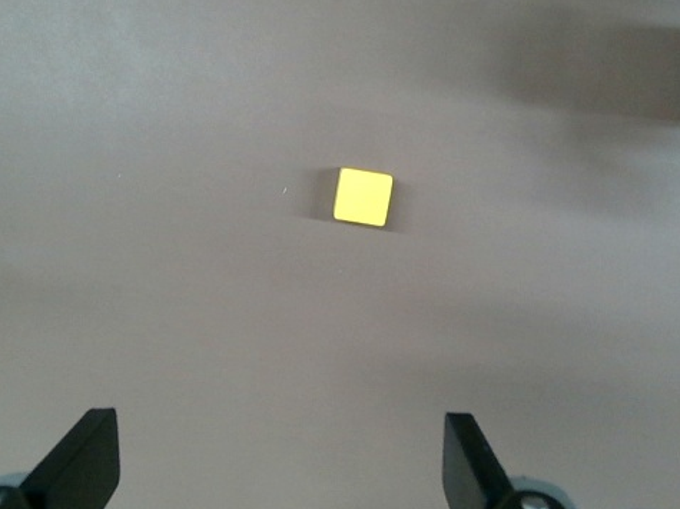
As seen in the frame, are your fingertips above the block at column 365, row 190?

No.

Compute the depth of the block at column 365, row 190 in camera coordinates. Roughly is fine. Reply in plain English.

The z-distance from the camera to the block at column 365, row 190 is 53 centimeters.

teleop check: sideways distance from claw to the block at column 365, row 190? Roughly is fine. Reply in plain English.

Centering the tool tip on the block at column 365, row 190 calls for a sideways translation of 6 centimeters to the right.

